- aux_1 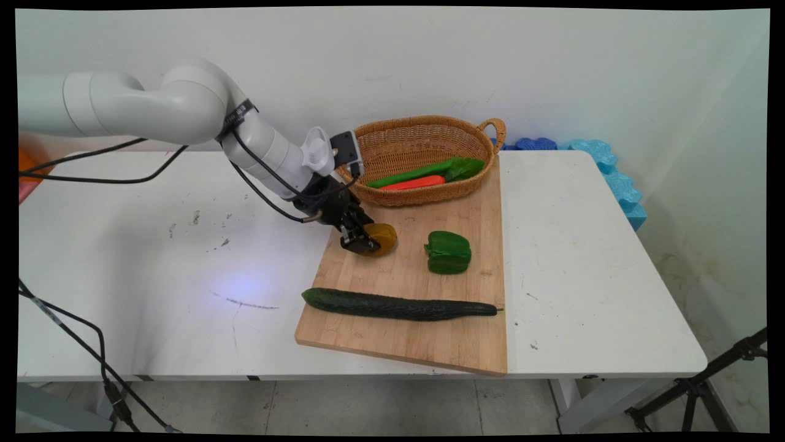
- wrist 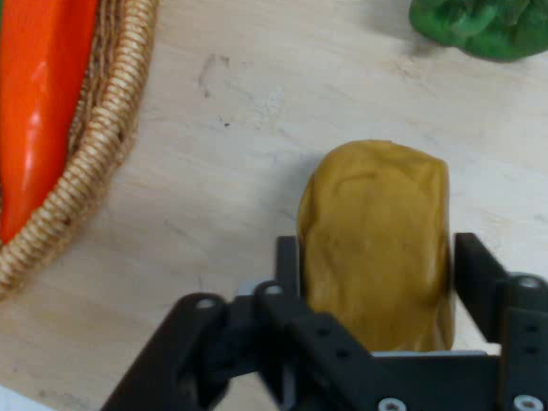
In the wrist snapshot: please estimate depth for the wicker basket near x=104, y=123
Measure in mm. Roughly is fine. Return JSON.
{"result_mm": 188}
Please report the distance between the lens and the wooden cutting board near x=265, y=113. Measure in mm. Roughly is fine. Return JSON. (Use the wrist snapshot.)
{"result_mm": 259}
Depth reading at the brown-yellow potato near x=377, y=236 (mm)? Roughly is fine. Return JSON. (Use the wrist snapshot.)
{"result_mm": 182}
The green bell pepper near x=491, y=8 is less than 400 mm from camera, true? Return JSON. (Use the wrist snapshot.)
{"result": true}
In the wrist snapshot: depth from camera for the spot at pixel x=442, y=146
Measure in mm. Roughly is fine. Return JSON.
{"result_mm": 255}
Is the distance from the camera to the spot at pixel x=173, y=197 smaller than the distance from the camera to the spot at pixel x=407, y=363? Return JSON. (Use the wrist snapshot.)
{"result": false}
